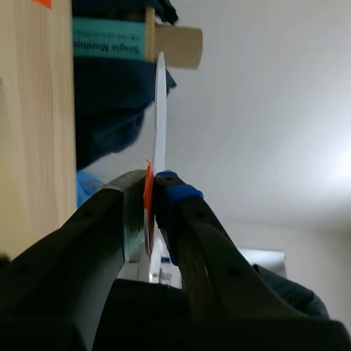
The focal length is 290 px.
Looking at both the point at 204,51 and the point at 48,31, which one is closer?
the point at 48,31

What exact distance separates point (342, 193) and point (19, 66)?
1.821 m

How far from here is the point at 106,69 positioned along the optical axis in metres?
0.500

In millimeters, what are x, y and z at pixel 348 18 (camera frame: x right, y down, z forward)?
(518, -471, 834)

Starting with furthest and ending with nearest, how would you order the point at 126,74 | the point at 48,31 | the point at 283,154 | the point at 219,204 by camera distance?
the point at 219,204
the point at 283,154
the point at 126,74
the point at 48,31

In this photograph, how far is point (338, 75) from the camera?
3.289 feet

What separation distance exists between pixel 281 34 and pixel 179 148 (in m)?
0.777

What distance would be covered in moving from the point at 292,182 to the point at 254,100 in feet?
2.347

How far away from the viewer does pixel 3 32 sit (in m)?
0.285

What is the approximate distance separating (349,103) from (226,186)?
876 mm

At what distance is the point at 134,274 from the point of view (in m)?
2.191

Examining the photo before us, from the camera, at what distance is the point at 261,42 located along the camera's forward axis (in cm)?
94.0

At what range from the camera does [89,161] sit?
2.048 feet

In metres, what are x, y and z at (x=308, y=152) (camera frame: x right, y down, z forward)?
(0.666, -0.115, 1.408)

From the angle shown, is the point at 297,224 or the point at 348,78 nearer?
the point at 348,78

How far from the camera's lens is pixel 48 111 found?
38.6cm

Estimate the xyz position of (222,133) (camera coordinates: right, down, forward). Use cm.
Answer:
(22.8, -20.4, 138.0)

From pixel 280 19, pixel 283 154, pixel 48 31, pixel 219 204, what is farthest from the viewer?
pixel 219 204

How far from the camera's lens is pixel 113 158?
167.3 centimetres

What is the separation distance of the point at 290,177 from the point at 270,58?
2.745ft

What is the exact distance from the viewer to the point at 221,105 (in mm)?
1222

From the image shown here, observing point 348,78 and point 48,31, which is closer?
point 48,31

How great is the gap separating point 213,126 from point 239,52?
41.4 centimetres
